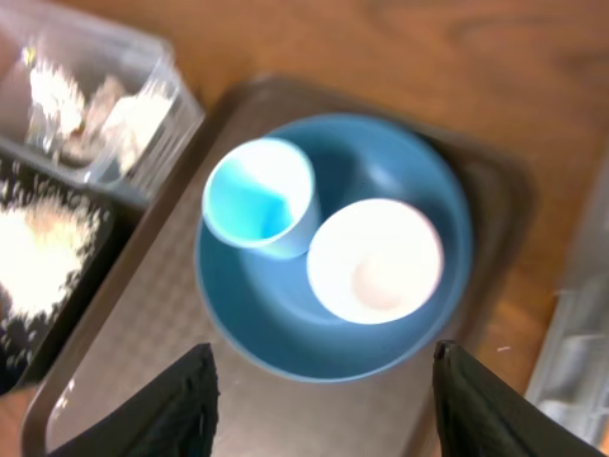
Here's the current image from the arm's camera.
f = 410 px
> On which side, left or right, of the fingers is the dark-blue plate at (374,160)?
right
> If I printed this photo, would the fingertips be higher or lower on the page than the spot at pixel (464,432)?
higher
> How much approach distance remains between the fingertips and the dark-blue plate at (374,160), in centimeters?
27 centimeters
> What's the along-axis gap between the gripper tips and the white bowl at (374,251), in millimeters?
163 millimeters
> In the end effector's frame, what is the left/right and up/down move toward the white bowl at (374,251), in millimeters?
right by 37 millimeters and down by 54 millimeters
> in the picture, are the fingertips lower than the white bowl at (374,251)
yes
